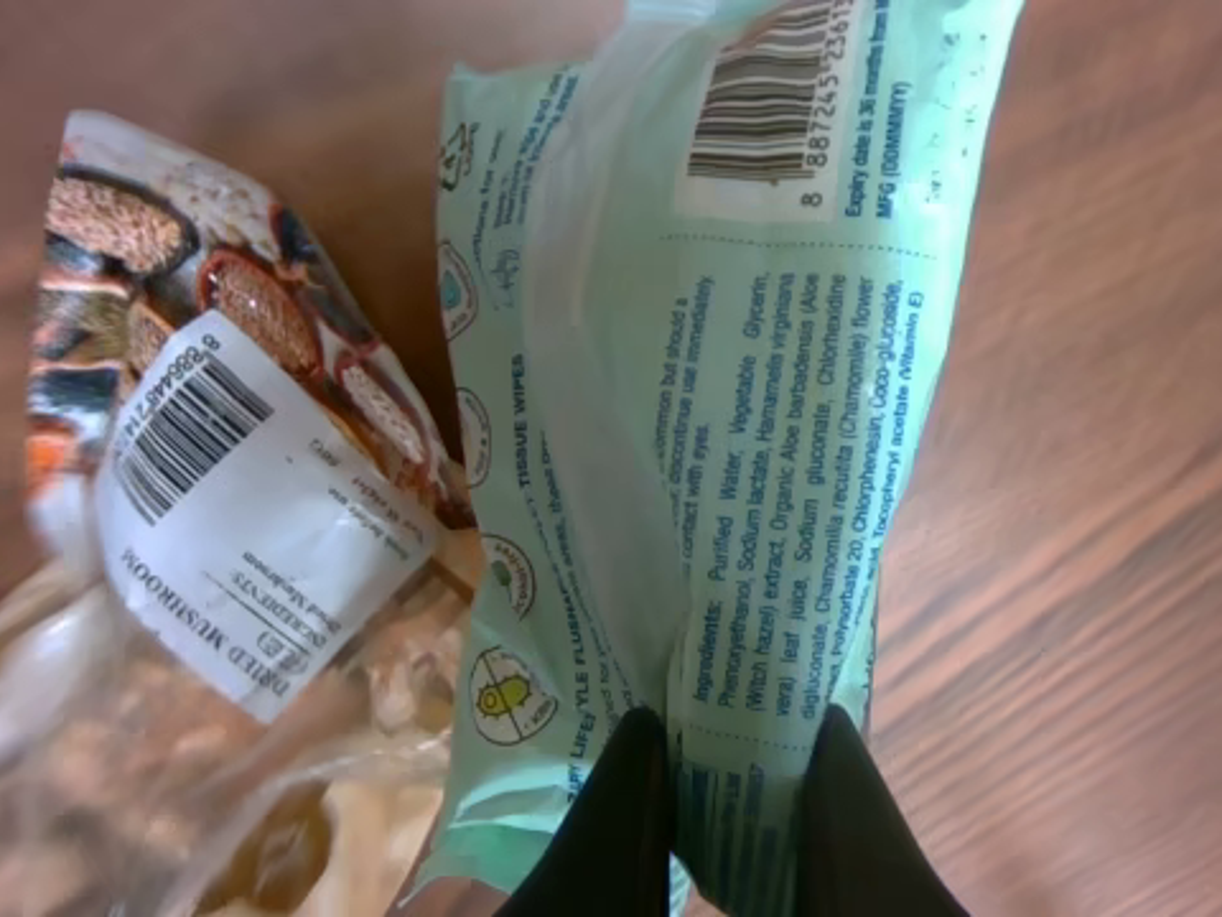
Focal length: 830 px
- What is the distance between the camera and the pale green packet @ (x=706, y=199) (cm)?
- 7.8 cm
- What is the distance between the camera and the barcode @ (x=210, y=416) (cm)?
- 13.0 cm
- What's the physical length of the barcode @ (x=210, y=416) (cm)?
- 2.6 cm
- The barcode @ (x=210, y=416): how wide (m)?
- 0.012 m
